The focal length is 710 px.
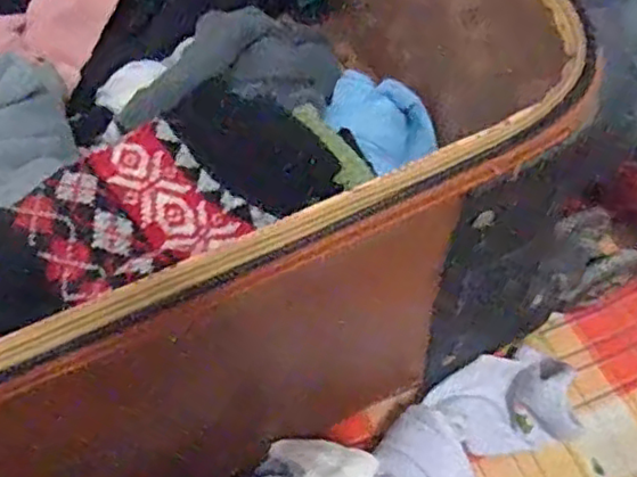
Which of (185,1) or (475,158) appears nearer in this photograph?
(475,158)

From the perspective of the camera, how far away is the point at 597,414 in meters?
0.423

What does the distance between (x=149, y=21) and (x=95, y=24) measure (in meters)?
0.037

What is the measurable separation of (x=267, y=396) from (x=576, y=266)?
7.42 inches

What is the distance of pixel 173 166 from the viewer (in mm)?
316

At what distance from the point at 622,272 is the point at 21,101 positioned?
36.2 cm

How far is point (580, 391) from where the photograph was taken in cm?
43.2

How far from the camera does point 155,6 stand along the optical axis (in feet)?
1.618

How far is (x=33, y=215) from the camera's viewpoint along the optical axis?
0.995 ft

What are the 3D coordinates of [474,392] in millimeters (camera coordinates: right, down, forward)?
(86, 86, 394)

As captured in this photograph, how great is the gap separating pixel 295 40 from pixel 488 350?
233 mm

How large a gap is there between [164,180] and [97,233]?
0.122 ft

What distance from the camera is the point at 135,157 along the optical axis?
0.318 metres

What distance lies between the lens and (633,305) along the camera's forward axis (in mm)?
453

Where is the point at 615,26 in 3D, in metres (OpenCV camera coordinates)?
(0.137, -0.097, 0.340)

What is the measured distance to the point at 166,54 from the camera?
0.495 meters

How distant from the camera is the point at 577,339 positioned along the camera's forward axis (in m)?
0.447

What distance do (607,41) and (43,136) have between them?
1.028 feet

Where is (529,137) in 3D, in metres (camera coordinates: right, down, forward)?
(0.074, -0.035, 0.257)
